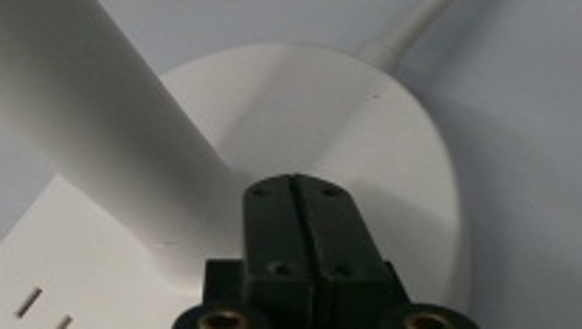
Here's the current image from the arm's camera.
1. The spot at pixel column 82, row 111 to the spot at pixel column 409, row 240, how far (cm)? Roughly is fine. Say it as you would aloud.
six centimetres
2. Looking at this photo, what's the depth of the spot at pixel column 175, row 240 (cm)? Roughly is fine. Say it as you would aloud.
ten centimetres
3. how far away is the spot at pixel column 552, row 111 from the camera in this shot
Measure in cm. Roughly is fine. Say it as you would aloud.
fifteen centimetres
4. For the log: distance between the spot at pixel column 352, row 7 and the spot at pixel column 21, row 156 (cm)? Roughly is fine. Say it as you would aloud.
twelve centimetres
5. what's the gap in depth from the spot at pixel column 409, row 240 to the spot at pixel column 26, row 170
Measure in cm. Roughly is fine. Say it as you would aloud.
nine centimetres
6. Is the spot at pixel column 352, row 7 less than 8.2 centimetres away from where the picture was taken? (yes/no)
no
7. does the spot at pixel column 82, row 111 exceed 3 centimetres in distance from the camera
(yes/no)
yes
